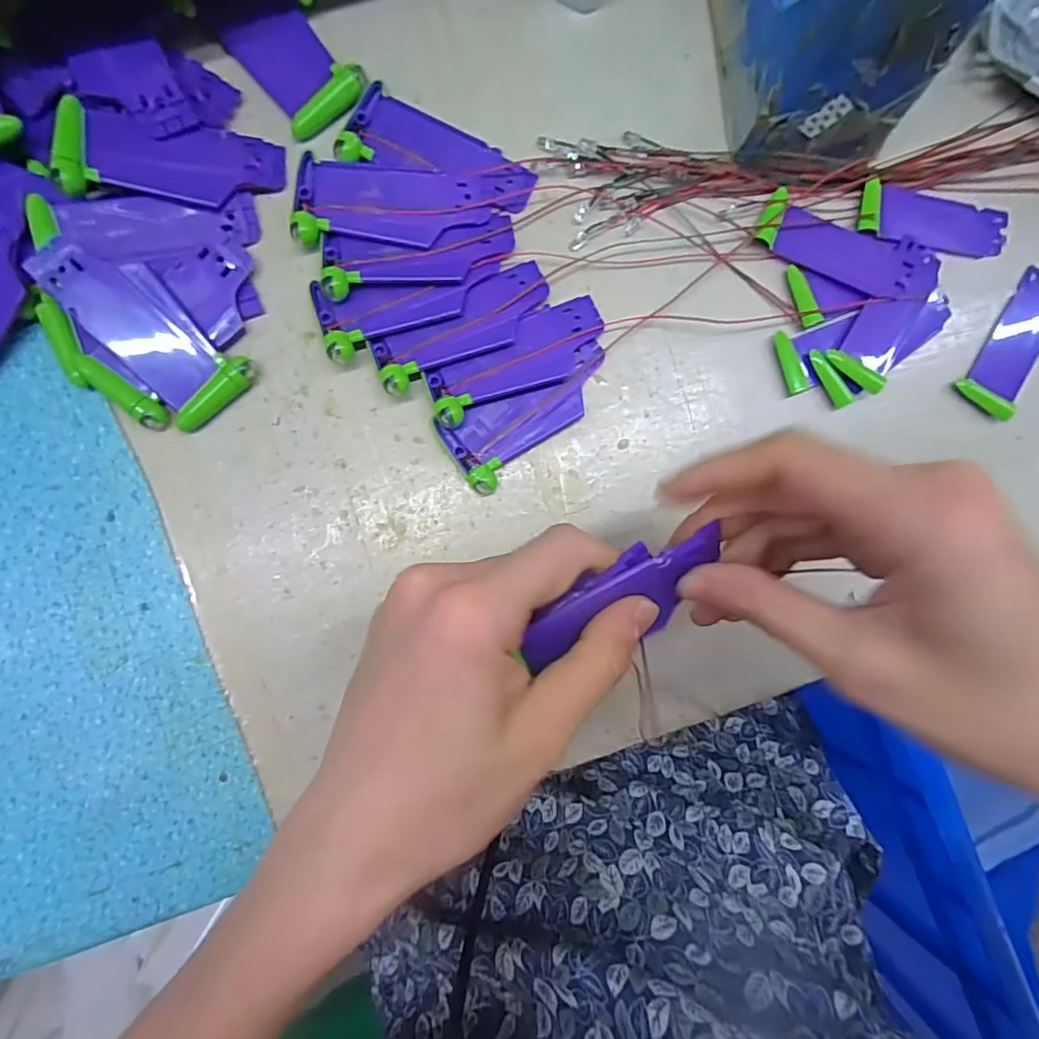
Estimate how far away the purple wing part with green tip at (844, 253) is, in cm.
27.2
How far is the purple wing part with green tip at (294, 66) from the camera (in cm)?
25.8
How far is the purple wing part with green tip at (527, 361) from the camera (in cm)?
26.0
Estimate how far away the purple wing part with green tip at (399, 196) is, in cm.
25.9
